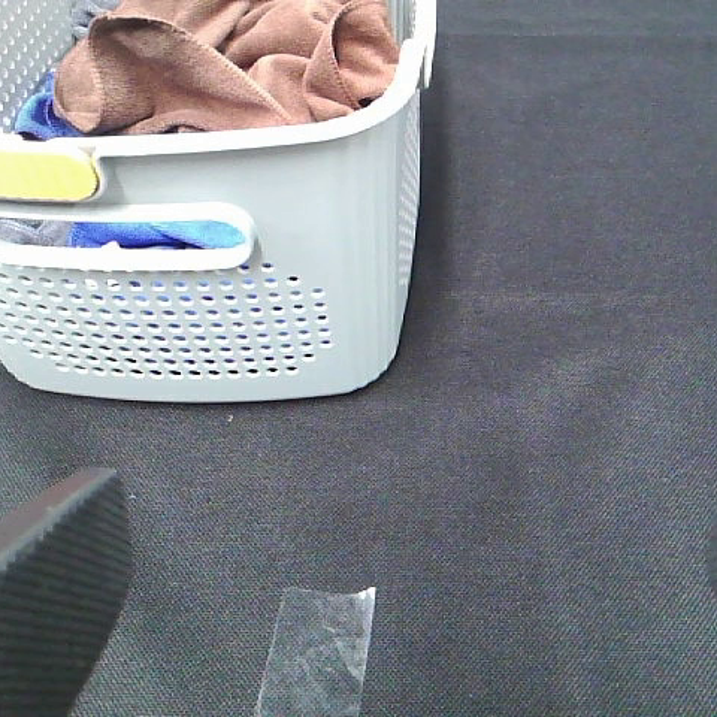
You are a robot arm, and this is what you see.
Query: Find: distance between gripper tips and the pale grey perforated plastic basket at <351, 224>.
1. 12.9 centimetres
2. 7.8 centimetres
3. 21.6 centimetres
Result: 3
